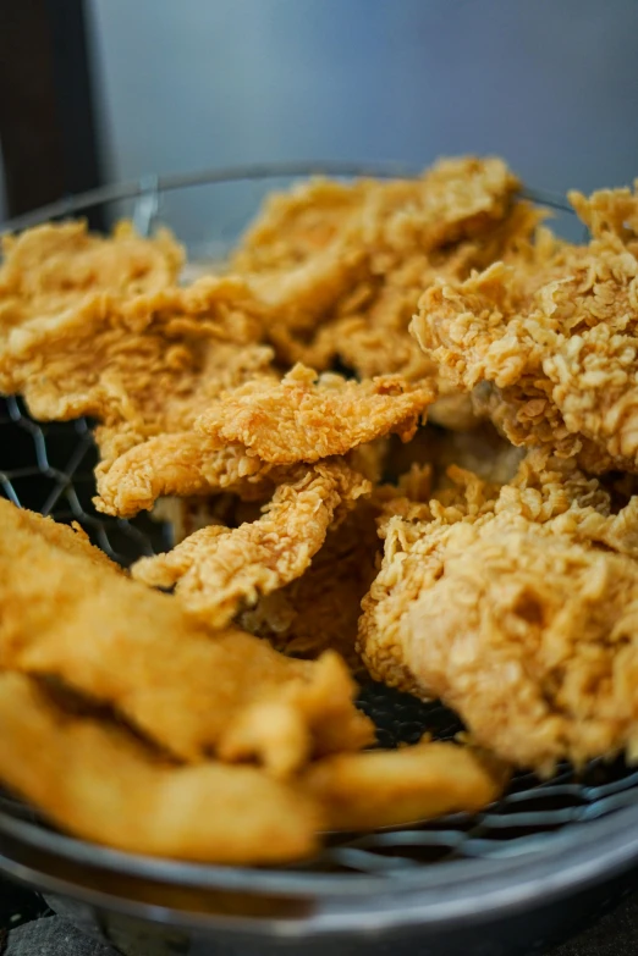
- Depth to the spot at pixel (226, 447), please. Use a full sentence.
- The scene depth at the spot at pixel (226, 447) is 16.4in.
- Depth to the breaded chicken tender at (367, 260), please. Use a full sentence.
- The scene depth at the breaded chicken tender at (367, 260) is 19.5in.
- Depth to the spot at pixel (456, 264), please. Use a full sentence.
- The scene depth at the spot at pixel (456, 264) is 18.8in.
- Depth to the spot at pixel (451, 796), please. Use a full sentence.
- The scene depth at the spot at pixel (451, 796) is 13.2in.
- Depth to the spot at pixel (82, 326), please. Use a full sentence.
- The scene depth at the spot at pixel (82, 326) is 17.9in.
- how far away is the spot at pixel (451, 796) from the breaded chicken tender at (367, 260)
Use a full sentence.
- The vector from the breaded chicken tender at (367, 260) to the spot at pixel (451, 796) has a length of 9.0in.
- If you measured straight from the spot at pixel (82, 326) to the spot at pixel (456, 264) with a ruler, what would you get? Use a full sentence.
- The spot at pixel (82, 326) and the spot at pixel (456, 264) sit about 5.2in from each other.
